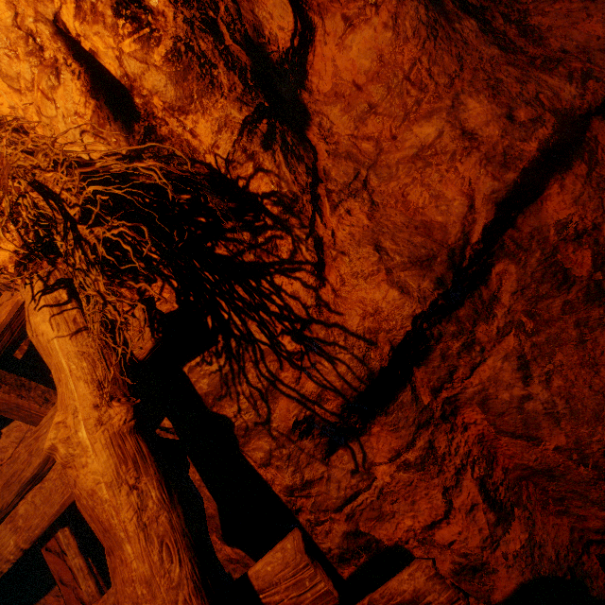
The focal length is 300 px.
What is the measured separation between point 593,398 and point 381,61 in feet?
5.58

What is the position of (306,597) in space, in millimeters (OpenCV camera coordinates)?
(15, 1049, 1074)

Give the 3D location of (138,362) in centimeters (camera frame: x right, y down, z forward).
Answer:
(-85, 31, 156)

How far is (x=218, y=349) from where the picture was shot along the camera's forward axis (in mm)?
1742

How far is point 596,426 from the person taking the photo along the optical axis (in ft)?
3.94

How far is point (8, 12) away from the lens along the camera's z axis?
117cm

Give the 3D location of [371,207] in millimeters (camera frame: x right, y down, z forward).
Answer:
(342, -468, 1490)

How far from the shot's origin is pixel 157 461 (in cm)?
124

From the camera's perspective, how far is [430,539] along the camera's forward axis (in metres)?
1.40

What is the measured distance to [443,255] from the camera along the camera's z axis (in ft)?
4.62

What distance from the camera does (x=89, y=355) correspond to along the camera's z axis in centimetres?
141

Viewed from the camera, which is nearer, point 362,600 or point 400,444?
point 362,600

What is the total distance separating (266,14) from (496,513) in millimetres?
2582

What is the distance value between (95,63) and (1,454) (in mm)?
2824

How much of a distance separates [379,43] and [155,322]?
1685 mm

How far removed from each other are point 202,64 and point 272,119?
36 cm

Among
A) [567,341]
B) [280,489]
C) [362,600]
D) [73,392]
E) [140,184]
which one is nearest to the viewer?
[362,600]

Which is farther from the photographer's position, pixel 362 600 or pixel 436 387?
pixel 436 387

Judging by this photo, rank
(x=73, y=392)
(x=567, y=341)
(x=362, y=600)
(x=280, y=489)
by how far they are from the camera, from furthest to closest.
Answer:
(x=280, y=489) > (x=73, y=392) > (x=567, y=341) > (x=362, y=600)

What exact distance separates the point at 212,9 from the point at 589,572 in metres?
3.01

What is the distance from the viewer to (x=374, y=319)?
140 cm

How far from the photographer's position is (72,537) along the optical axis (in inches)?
67.7
